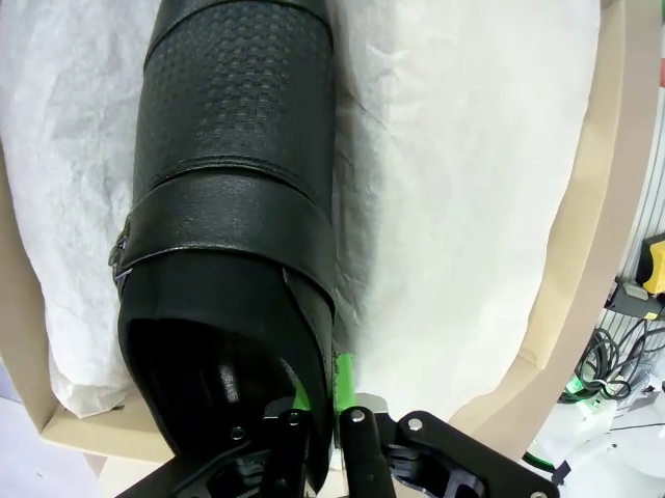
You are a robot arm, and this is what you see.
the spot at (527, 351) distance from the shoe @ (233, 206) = 324 mm
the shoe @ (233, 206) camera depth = 91 mm
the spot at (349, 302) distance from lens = 160 mm
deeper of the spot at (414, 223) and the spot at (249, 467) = The spot at (414, 223)
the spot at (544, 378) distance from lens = 374 mm
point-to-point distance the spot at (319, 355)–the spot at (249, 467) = 39 mm
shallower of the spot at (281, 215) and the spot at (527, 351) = The spot at (281, 215)
